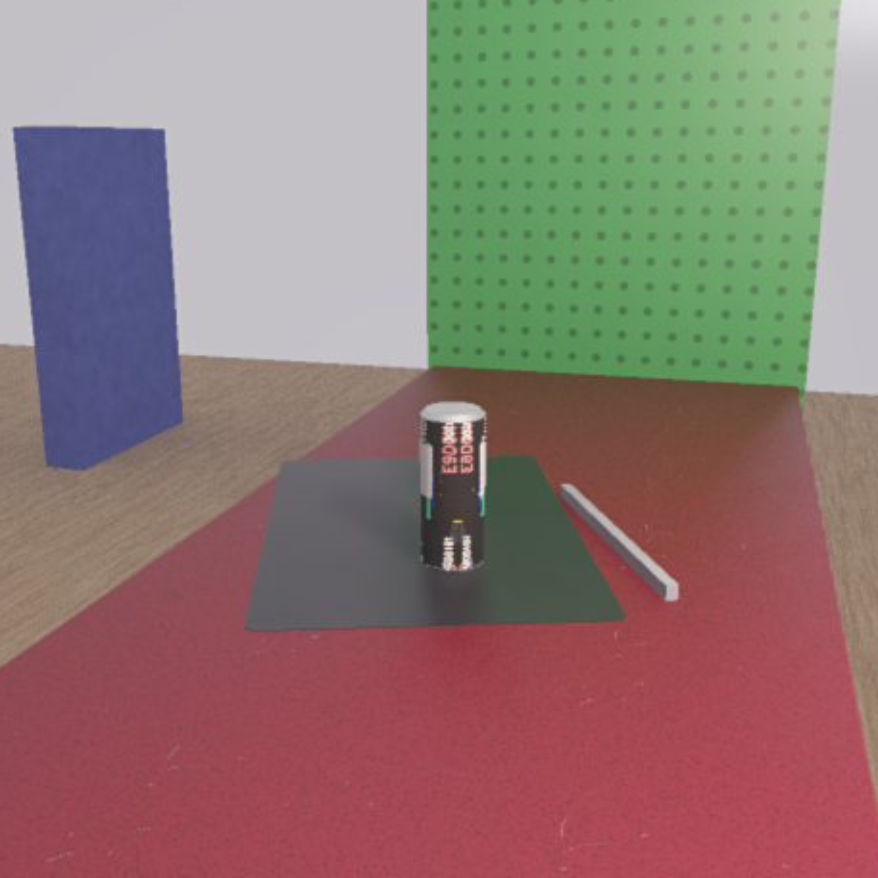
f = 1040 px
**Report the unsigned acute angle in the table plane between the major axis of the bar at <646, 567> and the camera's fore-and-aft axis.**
12 degrees

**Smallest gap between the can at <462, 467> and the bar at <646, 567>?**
11.9 centimetres

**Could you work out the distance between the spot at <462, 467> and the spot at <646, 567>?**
16.9 centimetres

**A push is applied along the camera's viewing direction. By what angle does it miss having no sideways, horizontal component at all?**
74 degrees

